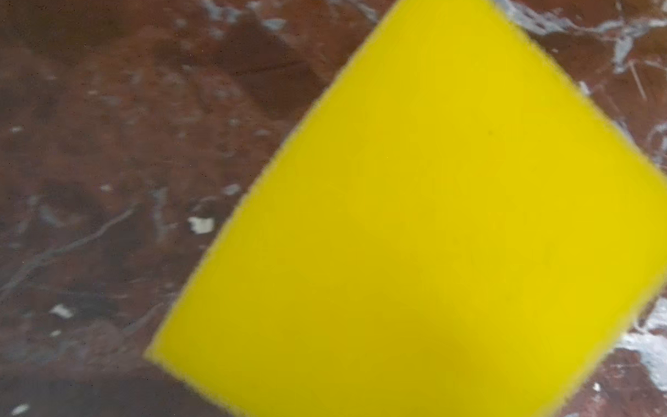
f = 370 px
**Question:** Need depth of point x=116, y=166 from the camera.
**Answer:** Its depth is about 4.7in.

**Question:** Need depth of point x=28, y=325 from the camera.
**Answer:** Its depth is about 4.6in.

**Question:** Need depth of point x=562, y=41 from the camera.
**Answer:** Its depth is about 4.7in.

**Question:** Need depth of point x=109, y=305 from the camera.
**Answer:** Its depth is about 4.6in.

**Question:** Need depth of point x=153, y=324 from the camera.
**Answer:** Its depth is about 4.5in.

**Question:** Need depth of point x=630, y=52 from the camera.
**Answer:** Its depth is about 4.6in.

